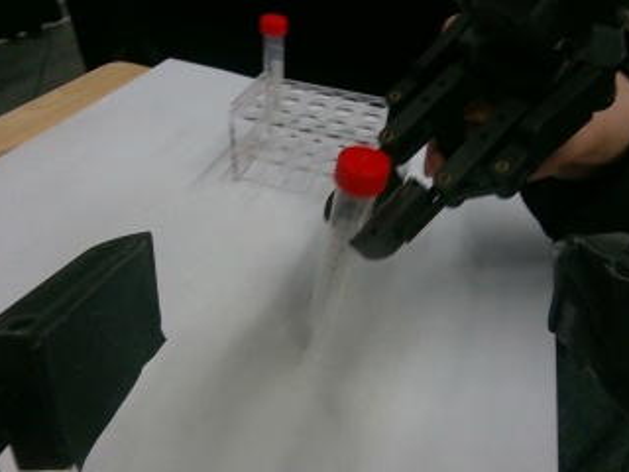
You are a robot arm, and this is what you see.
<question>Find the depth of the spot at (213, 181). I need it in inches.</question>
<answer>15.4 in from the camera.</answer>
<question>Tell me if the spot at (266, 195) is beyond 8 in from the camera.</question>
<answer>yep</answer>
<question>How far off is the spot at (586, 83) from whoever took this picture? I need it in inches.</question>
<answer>6.4 in.</answer>
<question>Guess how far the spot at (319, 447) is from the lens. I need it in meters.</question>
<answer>Depth: 0.230 m.</answer>
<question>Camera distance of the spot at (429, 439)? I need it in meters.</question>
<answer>About 0.237 m.</answer>
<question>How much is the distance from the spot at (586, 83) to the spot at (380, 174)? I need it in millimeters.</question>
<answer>It comes to 86 mm.</answer>
